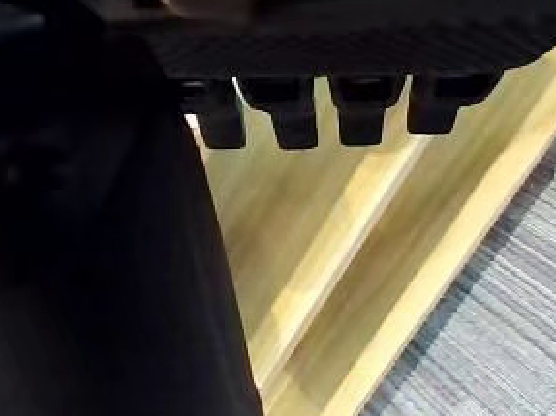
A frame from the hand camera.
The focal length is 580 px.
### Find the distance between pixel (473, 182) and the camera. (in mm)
Approximately 539 mm

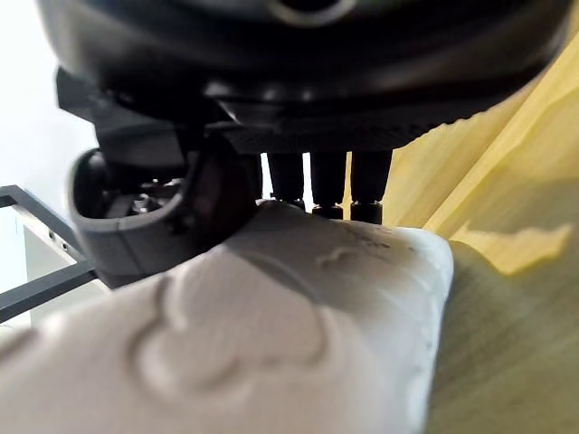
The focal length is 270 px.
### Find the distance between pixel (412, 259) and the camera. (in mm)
Approximately 72 mm

